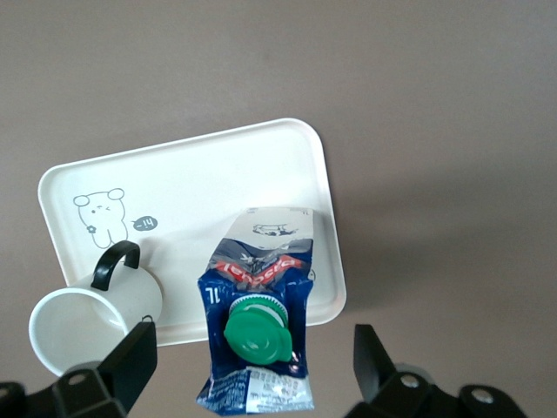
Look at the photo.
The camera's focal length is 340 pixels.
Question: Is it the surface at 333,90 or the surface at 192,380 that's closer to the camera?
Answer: the surface at 333,90

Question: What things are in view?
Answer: A tray, a mug, a carton and gripper fingers

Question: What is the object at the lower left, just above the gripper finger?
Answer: A white mug with a black handle

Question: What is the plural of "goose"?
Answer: Geese

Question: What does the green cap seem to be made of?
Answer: The green cap seems to be made of plastic.

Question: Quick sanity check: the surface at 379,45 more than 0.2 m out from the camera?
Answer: yes

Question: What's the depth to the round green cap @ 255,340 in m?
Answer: 0.171 m

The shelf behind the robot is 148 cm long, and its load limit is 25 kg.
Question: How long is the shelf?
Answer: 148 cm

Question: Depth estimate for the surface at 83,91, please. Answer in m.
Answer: 0.350 m

